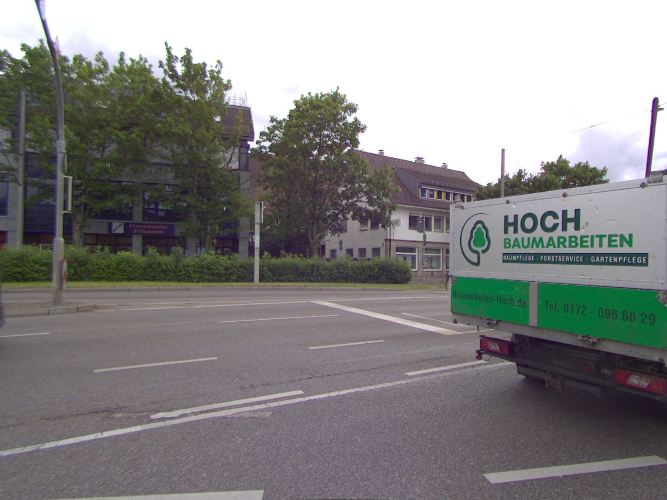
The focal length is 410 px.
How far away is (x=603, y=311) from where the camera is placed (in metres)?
2.55

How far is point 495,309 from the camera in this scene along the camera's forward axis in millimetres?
3204

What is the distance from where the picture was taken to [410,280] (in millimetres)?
4007

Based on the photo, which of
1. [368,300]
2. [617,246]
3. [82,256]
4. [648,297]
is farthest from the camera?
[82,256]

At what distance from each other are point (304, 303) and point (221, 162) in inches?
933

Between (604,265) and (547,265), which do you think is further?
(547,265)

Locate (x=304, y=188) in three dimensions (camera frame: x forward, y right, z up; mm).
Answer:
(34438, -2438, 4895)

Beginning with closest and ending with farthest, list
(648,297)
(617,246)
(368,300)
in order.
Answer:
(617,246) < (648,297) < (368,300)

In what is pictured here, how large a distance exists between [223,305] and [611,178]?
10.4 meters

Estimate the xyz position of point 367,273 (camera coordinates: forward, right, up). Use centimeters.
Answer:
(2470, 205, -135)

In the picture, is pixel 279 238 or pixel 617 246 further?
pixel 279 238

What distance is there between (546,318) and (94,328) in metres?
7.84

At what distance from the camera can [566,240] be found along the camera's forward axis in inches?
108

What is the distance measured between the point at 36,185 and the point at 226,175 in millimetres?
13746

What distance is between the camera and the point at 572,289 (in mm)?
2712

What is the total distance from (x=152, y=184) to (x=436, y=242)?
25.5m

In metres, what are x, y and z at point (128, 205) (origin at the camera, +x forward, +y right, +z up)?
(30.26, -14.92, 3.09)

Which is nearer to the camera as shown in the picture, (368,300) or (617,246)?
(617,246)

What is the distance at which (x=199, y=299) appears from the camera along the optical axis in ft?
41.6

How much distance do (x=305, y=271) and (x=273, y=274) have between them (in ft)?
5.90

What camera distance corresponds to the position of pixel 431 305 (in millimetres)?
3793

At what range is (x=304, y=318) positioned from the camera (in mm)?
9433

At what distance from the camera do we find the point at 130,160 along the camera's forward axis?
25721 millimetres
